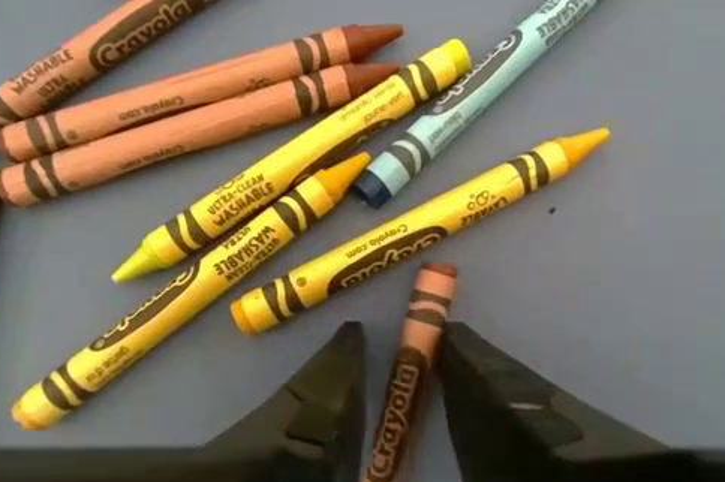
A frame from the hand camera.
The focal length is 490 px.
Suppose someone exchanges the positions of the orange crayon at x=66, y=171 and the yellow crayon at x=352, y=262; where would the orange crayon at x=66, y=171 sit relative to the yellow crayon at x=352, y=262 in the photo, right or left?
right
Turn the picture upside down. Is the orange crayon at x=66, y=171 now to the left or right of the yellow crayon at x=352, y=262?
right
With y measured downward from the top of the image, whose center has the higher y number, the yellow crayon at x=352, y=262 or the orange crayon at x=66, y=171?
the yellow crayon
